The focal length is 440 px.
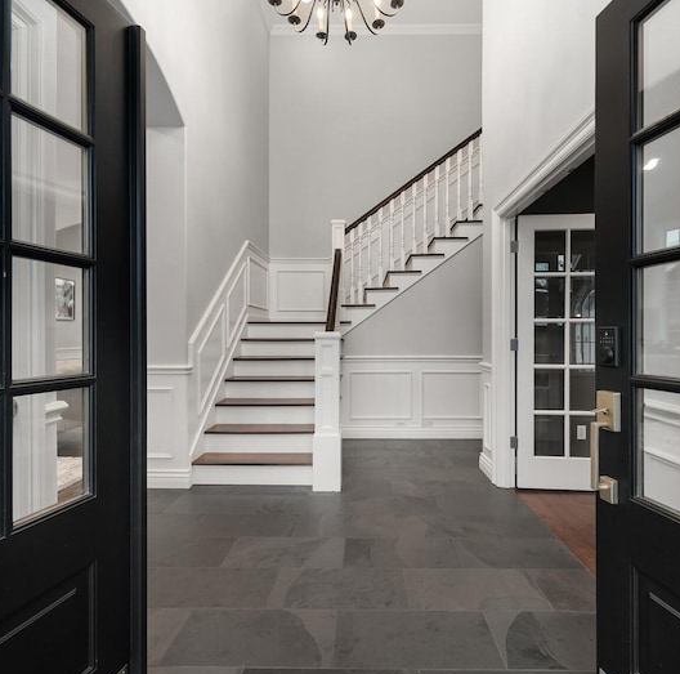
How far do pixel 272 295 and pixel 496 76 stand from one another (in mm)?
3861

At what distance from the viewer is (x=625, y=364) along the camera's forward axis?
1.15m

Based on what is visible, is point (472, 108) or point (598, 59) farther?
point (472, 108)

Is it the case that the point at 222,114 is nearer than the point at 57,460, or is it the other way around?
the point at 57,460

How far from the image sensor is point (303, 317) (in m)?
6.18

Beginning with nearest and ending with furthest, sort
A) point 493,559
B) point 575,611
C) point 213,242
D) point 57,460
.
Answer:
point 57,460, point 575,611, point 493,559, point 213,242

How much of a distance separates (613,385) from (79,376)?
1443mm

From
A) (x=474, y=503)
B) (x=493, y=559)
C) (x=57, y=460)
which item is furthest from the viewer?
(x=474, y=503)

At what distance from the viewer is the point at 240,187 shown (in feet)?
16.2

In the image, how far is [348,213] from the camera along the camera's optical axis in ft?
20.2

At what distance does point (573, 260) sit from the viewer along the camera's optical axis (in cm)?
319

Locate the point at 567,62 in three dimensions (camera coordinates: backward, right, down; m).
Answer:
(-2.10, 1.12, -1.35)

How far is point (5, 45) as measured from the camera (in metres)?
0.96

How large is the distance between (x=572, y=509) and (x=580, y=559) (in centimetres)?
70

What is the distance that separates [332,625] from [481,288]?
395 centimetres

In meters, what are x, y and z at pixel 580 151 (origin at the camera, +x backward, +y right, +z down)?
(-2.04, 1.15, -0.89)

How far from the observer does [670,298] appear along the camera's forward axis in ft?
3.57

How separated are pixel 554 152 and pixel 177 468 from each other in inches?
130

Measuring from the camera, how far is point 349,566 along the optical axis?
2.20 metres

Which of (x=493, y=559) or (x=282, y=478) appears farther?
(x=282, y=478)

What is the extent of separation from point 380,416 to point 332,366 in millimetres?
1852

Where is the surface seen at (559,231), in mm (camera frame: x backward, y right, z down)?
(-3193, 1645, -791)

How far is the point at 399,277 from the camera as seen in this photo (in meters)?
4.94
